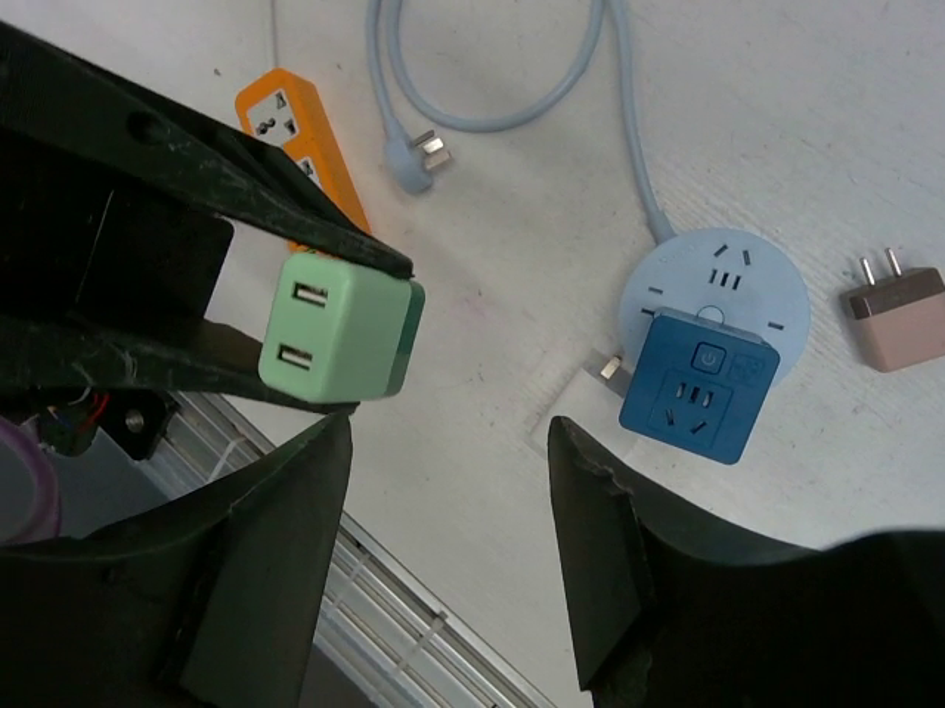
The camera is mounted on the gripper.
- A point further along the ray from the brown plug at pixel (897, 310) past the square green plastic plug at pixel (343, 328) lies on which side of the square green plastic plug at pixel (343, 328), right or left?
- left
- Which word wrongly describes where the brown plug at pixel (897, 310) is relative to the square green plastic plug at pixel (343, 328), right or left?
- left
- Suppose a cable pulls the brown plug at pixel (897, 310) and the square green plastic plug at pixel (343, 328) toward the lens at the same speed. Does the brown plug at pixel (897, 310) arrive first?
- no
- Leaving out the nearer of the brown plug at pixel (897, 310) and the square green plastic plug at pixel (343, 328) to the camera, is the brown plug at pixel (897, 310) the one left?
- yes
